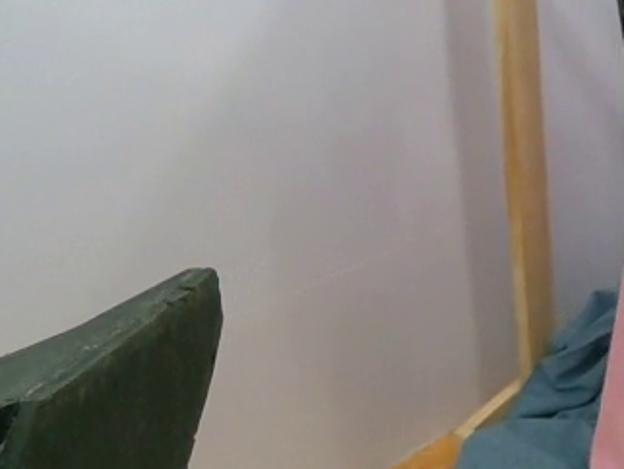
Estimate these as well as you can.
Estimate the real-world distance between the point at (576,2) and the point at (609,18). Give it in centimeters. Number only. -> 5.6
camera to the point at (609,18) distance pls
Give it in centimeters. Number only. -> 78.0
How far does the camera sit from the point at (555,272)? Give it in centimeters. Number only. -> 84.3
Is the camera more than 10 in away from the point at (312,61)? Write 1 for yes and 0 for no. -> 1
